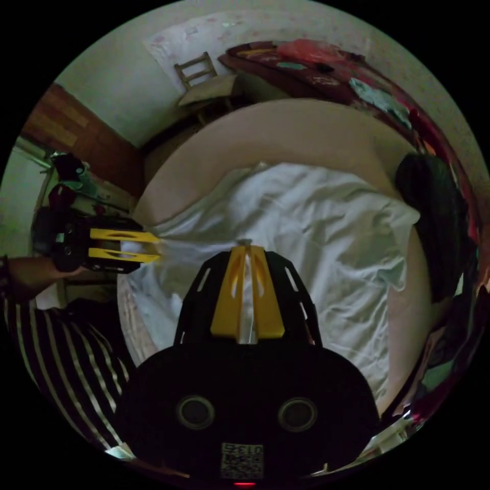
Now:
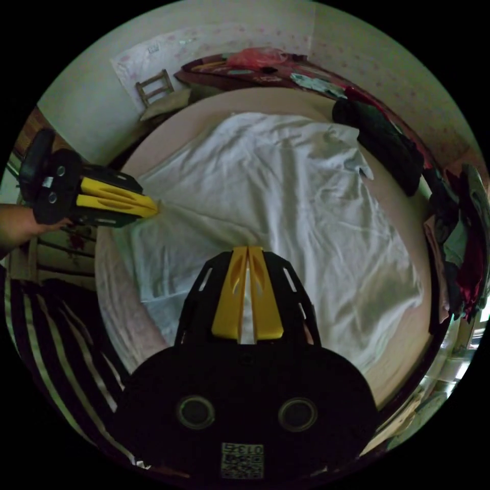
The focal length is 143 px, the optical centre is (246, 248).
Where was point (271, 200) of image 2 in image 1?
hidden
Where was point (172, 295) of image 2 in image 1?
hidden
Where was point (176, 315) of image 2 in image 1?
hidden
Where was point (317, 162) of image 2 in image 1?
[346, 270]
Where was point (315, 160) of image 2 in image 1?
[345, 266]
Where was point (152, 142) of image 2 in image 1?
[169, 173]
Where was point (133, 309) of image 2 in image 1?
[148, 342]
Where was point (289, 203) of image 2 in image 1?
hidden
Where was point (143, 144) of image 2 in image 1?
[161, 171]
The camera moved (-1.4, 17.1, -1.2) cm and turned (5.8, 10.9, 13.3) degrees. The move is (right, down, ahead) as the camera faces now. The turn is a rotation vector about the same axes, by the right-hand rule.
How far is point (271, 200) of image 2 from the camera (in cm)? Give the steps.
Match in image 1: hidden, so can't triangulate
Estimated depth ≈ 19.6 cm
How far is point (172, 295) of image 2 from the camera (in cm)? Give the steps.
Match in image 1: hidden, so can't triangulate
Estimated depth ≈ 17.5 cm
